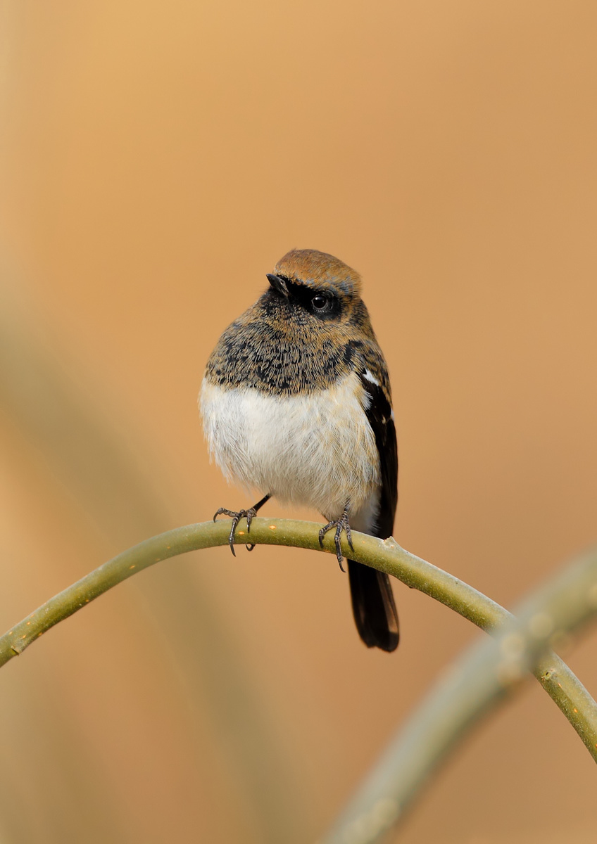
range the point at 326,371 to the small perched bird seen at 310,414 (mm): 15
distance camera to the small perched bird seen at 310,414 (mm): 362
closer: the point at 91,437 or the point at 326,371: point at 91,437
point-to-point distance the point at 357,460–the point at 91,437 (mm): 157
